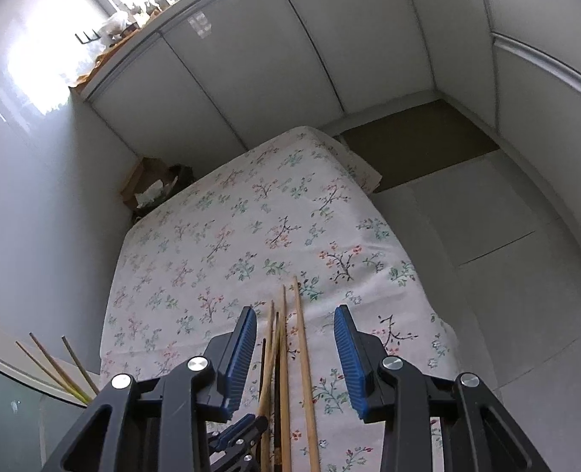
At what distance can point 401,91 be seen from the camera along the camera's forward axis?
83.1 cm

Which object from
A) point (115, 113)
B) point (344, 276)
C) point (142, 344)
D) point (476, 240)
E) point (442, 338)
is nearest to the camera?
point (442, 338)

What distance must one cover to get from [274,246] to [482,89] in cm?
74.3

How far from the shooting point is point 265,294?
327mm

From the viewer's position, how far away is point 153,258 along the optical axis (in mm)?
506

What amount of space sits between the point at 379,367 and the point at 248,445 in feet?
0.60

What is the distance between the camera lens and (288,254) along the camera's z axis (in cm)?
34.8

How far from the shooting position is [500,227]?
0.51m

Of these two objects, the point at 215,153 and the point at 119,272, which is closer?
the point at 119,272

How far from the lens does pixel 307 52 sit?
714 mm

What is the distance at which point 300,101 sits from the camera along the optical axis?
2.806 ft

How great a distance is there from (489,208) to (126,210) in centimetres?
114.6

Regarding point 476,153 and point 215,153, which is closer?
point 476,153

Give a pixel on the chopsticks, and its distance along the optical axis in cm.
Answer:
(286,377), 24.7 cm

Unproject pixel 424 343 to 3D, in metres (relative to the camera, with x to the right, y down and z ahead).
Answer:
(0.123, 0.097, 0.204)

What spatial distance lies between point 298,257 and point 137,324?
338 millimetres

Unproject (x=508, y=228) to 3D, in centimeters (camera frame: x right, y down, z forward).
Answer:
(54.7, -2.8, 49.0)

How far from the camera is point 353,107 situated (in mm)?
887
